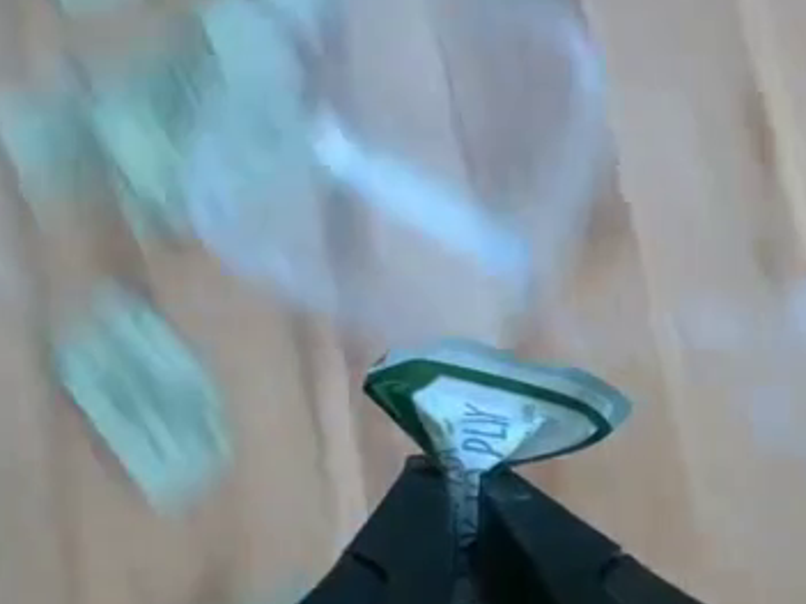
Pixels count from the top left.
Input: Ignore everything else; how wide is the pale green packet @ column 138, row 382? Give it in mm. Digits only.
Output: 37
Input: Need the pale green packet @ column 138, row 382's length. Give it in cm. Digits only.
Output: 6
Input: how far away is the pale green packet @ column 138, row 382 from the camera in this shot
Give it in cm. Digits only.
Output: 22
